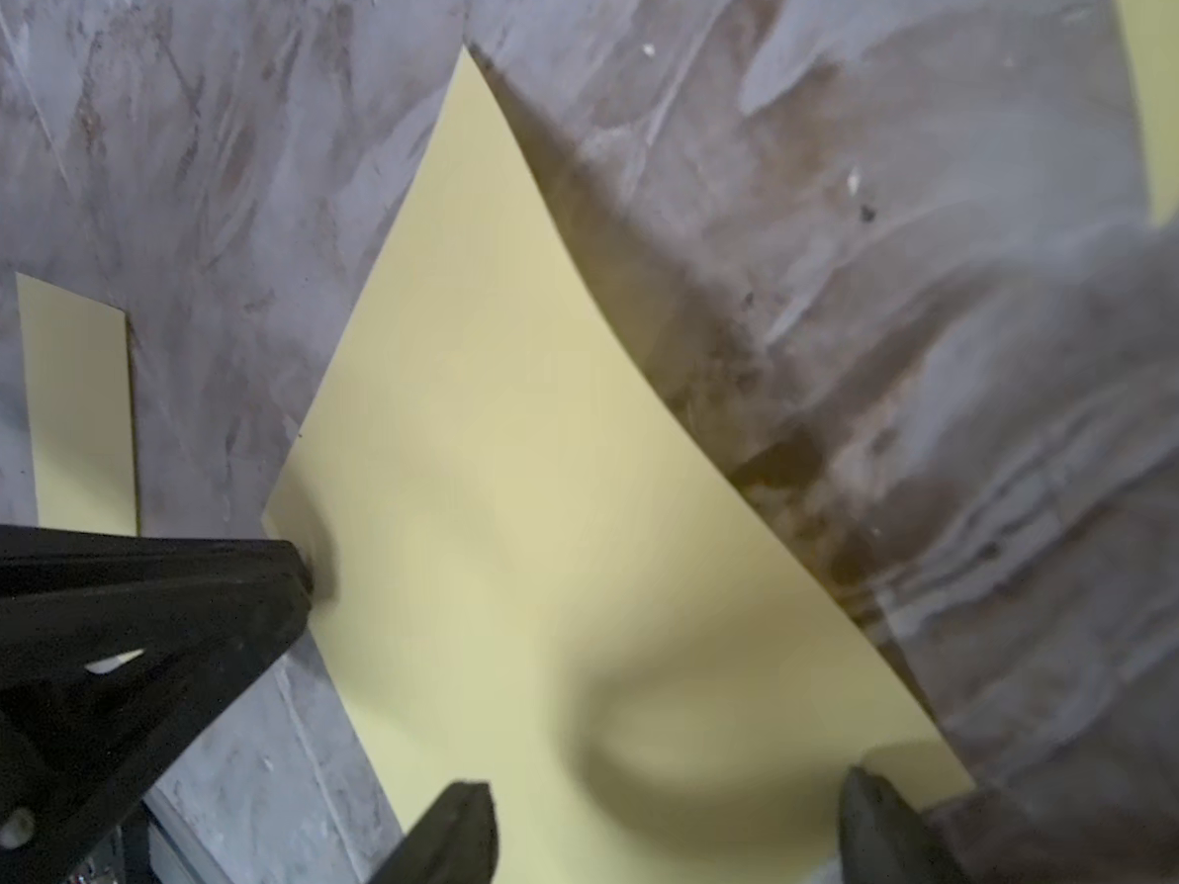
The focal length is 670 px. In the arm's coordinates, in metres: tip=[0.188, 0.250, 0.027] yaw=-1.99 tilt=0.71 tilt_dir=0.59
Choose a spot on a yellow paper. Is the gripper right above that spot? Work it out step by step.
Yellow paper: pixel (582, 642)
Going straight down, the gripper lands at: (732, 761)
Error right in the picture ≈ -0.032 m
Error up in the picture ≈ 0.011 m
Picture right, in the arm's axes = (cos(yaw), sin(yaw)) = (cos(-1.99), sin(-1.99)) = (-0.407, -0.913)
Picture up, in the arm's axes = (-sin(yaw), cos(yaw)) = (0.913, -0.407)
Move = error right × picture right + error up × picture up = -0.032 × (-0.407, -0.913) + 0.011 × (0.913, -0.407) = (0.023, 0.025) m
Goal = tip + move = (0.188, 0.250) + (0.023, 0.025) = (0.211, 0.275) m
Length of the move = √(0.023² + 0.025²) = 0.034 m
Lined up (within 0.02 m)? 0.034 ≥ 0.02, so no
